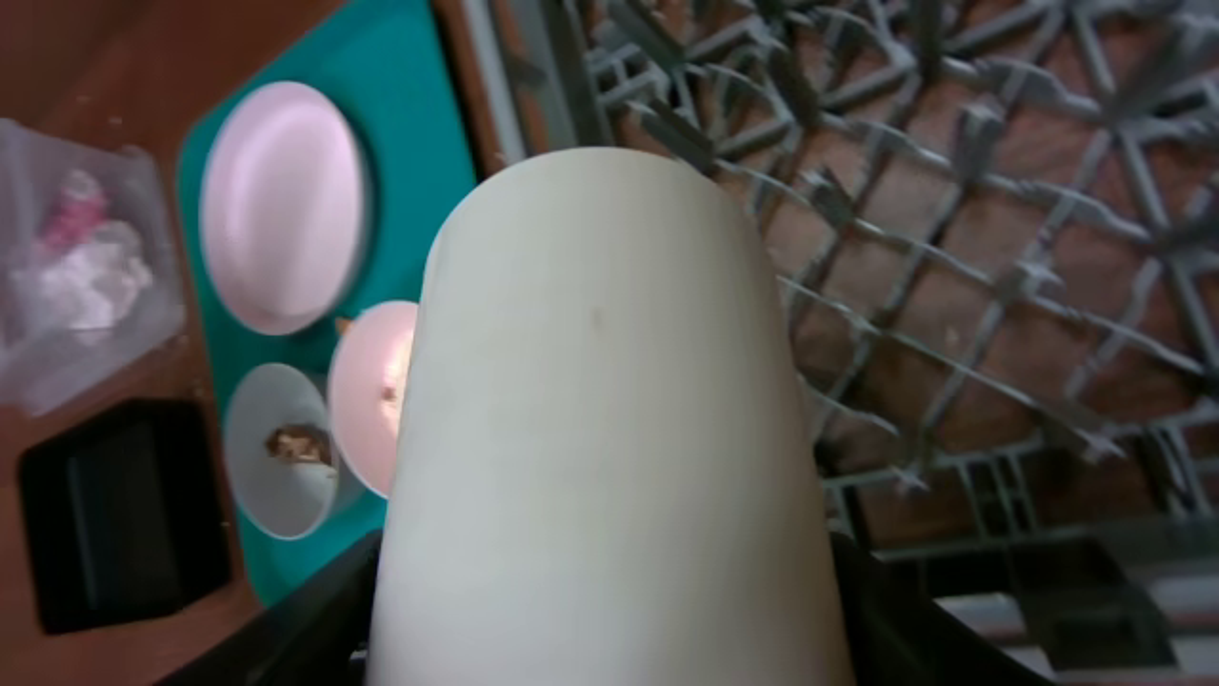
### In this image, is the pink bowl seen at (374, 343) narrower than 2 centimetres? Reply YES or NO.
NO

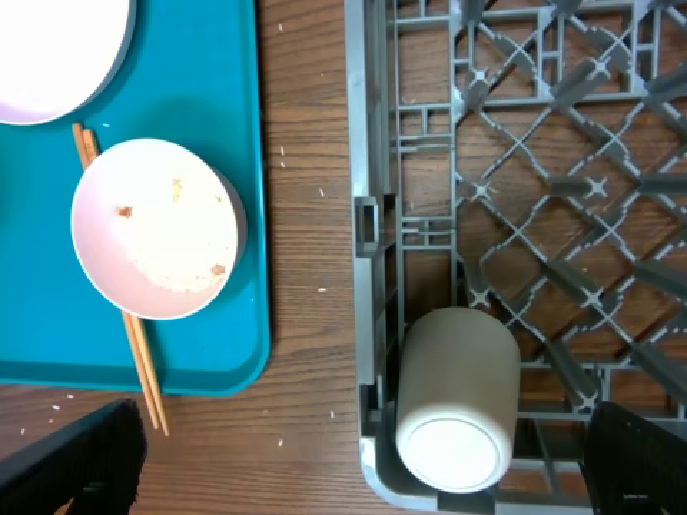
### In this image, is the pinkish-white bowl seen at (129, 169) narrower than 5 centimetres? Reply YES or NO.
NO

